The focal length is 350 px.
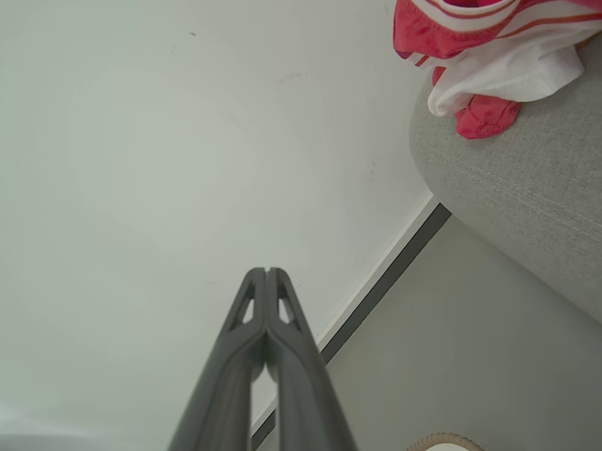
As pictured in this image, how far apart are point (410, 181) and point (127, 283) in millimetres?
610

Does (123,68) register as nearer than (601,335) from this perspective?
No

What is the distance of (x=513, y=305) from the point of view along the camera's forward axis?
0.551m

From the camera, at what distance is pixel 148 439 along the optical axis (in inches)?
35.62

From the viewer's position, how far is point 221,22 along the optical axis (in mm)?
531

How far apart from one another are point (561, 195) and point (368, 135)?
0.452 meters

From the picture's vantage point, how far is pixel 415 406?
2.006ft

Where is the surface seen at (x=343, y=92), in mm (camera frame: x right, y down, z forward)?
(69, -222, 606)

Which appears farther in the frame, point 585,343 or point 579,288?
point 585,343

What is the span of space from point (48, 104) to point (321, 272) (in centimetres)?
58.5

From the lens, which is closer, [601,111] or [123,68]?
[601,111]

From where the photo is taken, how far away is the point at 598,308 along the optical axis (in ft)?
0.742

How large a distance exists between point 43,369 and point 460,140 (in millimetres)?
968

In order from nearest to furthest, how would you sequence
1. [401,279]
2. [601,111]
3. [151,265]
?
[601,111], [151,265], [401,279]

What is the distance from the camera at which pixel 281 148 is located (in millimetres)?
627

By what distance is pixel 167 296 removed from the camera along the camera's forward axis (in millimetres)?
715

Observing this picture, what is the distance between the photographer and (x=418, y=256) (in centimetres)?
77.8

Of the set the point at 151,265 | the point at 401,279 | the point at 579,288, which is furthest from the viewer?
the point at 401,279

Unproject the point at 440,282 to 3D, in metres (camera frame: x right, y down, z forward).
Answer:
(0.272, 0.113, 0.692)

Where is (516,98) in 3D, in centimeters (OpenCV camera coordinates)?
(13.7, -8.1, 23.6)

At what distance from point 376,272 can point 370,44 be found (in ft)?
1.437

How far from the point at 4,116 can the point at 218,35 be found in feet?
1.209

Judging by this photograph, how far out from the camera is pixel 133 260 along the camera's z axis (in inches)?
26.32
